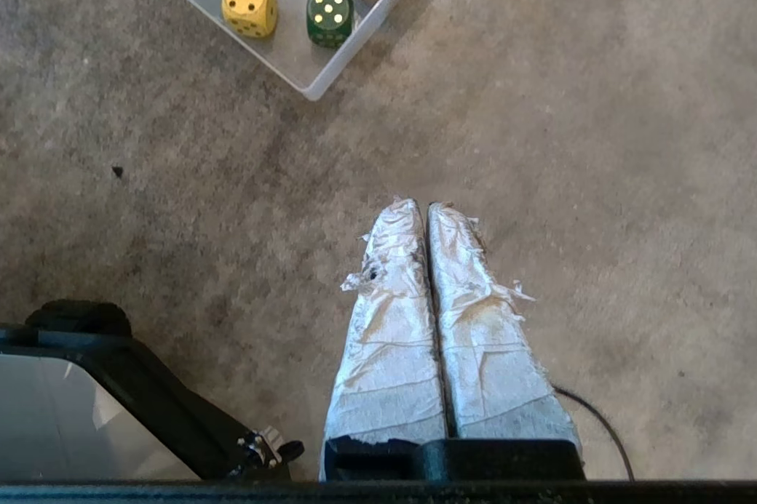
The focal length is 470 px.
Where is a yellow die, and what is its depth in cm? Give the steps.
Pixel: (249, 7)
Edges: (222, 9), (277, 9)
Span in the image = 277 - 222 = 55 px
Real span ≈ 6.2 cm
Depth = focal length × real span / span in the image = 470 × 6.2 / 55 = 53.0 cm
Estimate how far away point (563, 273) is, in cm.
58.4
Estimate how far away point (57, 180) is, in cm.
57.7
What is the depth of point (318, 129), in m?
0.579
